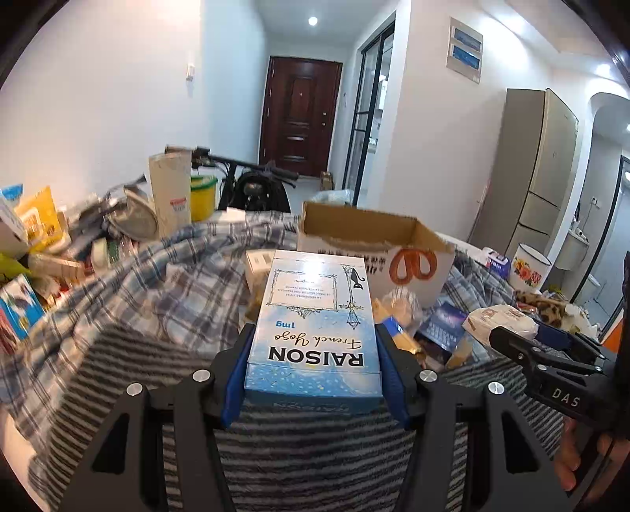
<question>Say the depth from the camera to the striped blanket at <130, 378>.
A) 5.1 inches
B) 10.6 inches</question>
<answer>A</answer>
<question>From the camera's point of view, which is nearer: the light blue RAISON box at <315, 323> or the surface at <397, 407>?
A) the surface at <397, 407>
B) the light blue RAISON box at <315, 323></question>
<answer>A</answer>
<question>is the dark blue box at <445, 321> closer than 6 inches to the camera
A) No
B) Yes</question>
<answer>A</answer>
